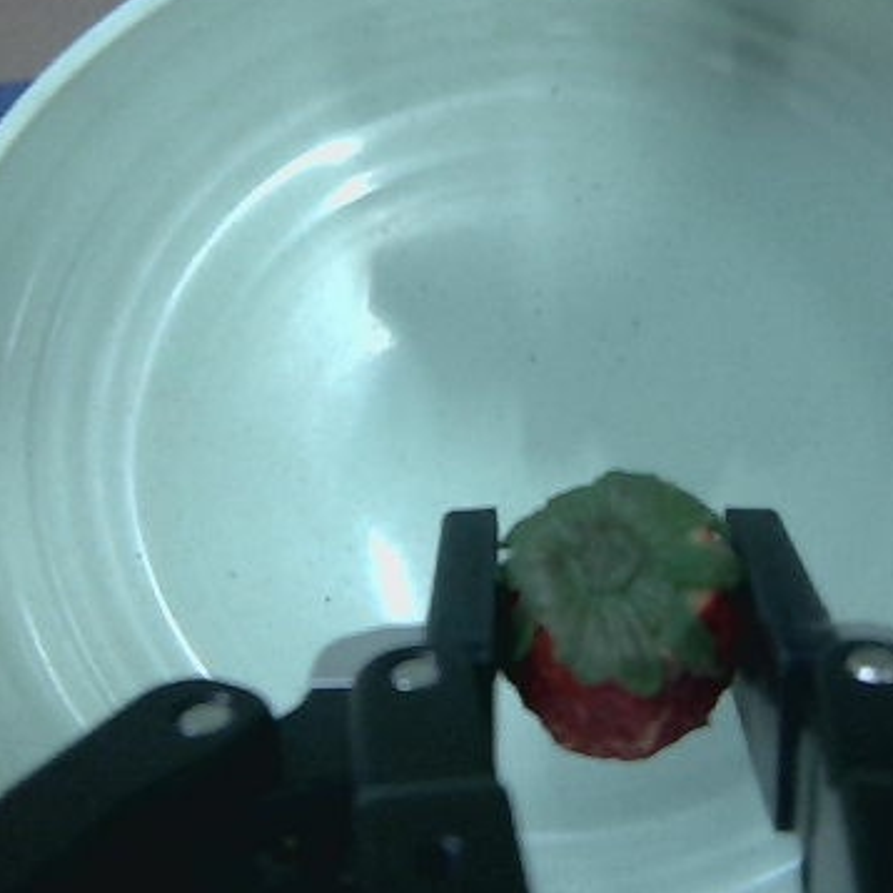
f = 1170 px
[request] Sideways distance, fingertips to the plate at (497, 188) in millimeters?
[reply] 17 mm left
[request] how far is the plate at (497, 188) in front of gripper along the direction its pointing
[A] 3 mm
[B] 15 mm
[C] 32 mm
[D] 7 mm
[reply] [C]
[request] The plate at (497, 188) relative to the end effector axis, up/down, as seen from the wrist camera?
[A] 50 mm down
[B] 50 mm up
[reply] [B]
